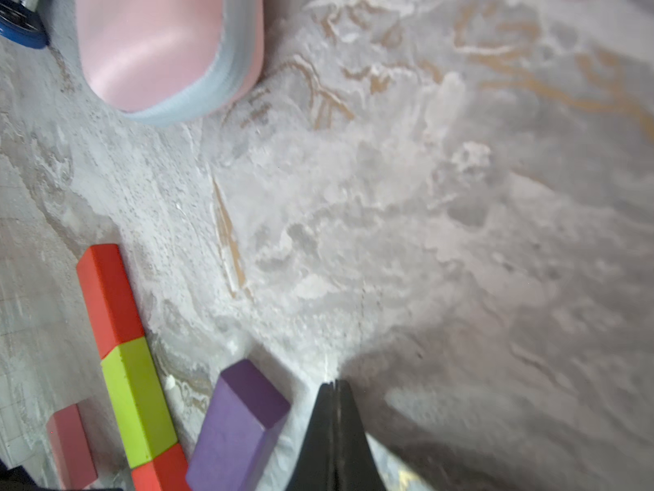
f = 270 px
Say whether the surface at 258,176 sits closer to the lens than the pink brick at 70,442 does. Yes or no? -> yes
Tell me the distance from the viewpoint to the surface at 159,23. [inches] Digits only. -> 3.2
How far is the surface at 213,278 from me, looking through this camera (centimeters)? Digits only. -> 13.5
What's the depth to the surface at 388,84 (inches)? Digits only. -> 3.3
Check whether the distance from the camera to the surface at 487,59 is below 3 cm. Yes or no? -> no
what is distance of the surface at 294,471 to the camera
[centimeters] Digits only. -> 6.3
